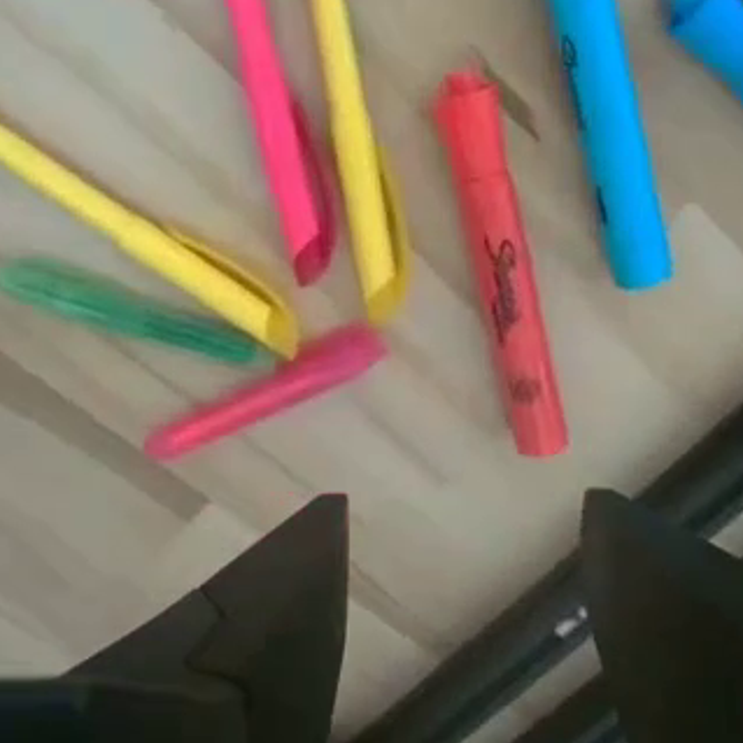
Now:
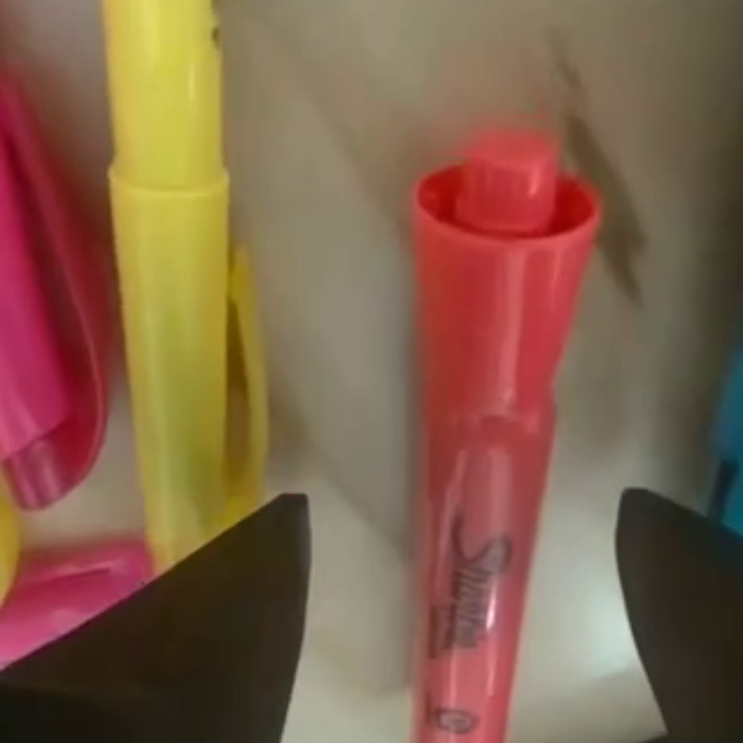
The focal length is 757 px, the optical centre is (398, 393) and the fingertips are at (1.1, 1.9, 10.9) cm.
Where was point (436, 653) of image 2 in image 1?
[502, 338]
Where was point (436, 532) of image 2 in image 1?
[478, 254]
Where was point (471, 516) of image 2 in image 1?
[490, 234]
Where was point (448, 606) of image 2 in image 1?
[497, 297]
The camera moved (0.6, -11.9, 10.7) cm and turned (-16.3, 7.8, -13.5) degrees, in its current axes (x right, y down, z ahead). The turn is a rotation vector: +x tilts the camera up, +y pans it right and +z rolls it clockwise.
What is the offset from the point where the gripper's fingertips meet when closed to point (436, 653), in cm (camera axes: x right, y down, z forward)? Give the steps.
Same point in image 1: (502, 338)
Lens distortion: small
With the camera's turn undone = (502, 338) rotated by (16.3, -7.8, 13.5) degrees = (438, 130)
Shift in y = 130 - 653 = -523 px
Pixels from centre = 130 - 393 = -263 px
Depth = (focal length * move down - pixels from centre * move ahead) / shift = (757 * (-11.9) - (-263) * 10.7) / (-523) = (-9008.3 - (-2814.1)) / (-523) = -6194.2 / (-523) = 11.8 cm
Right of the camera = (x - centre x) * depth / focal length = (436 - 398) * 11.8 / 757 = 0.6 cm
Down from the camera = (y - centre y) * depth / focal length = (653 - 393) * 11.8 / 757 = 4.1 cm
Offset = (right, down, depth) - fingertips = (0.6, 4.1, 11.8) - (1.1, 1.9, 10.9) = (-0.5, 2.2, 0.9) cm
Between the fingers? no
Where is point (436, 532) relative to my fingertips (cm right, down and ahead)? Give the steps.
Same point in image 1: (478, 254)
Lens distortion: small
With the camera's turn undone = (478, 254) rotated by (16.3, -7.8, 13.5) degrees = (437, 29)
Shift in y = 29 - 532 = -503 px
Pixels from centre = 29 - 393 = -364 px
Depth = (focal length * move down - pixels from centre * move ahead) / shift = (757 * (-11.9) - (-364) * 10.7) / (-503) = (-9008.3 - (-3894.8)) / (-503) = -5113.5 / (-503) = 10.2 cm
Right of the camera = (x - centre x) * depth / focal length = (436 - 398) * 10.2 / 757 = 0.5 cm
Down from the camera = (y - centre y) * depth / focal length = (532 - 393) * 10.2 / 757 = 1.9 cm
Offset = (right, down, depth) - fingertips = (0.5, 1.9, 10.2) - (1.1, 1.9, 10.9) = (-0.6, 0.0, -0.7) cm
Between the fingers? yes
